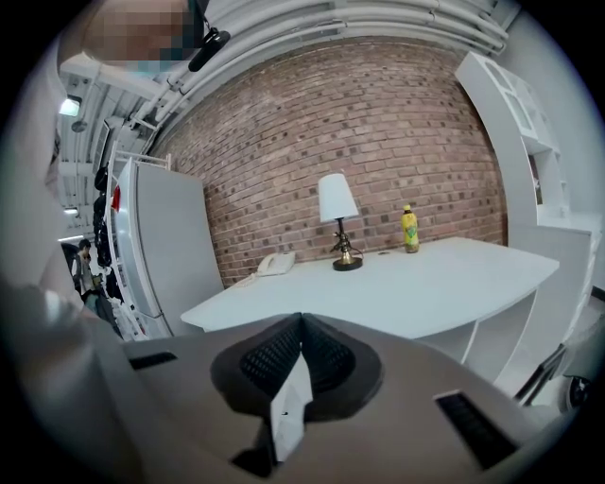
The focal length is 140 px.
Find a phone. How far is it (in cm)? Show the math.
Location: (276, 265)
Endpoints: (259, 266), (294, 262)
Size in pixels = √((294 − 259)² + (266 − 262)²) = 35 px
Real size ≈ 18.8 cm
Depth = focal length × real size / size in pixels = 140 × 18.8 / 35 = 75.2 cm
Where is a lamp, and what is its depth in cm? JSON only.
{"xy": [337, 204], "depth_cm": 51.5}
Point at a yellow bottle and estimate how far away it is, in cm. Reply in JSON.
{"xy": [408, 220], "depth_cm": 53.3}
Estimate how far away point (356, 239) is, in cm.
77.1
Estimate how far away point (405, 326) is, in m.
0.207
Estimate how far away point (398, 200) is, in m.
0.688
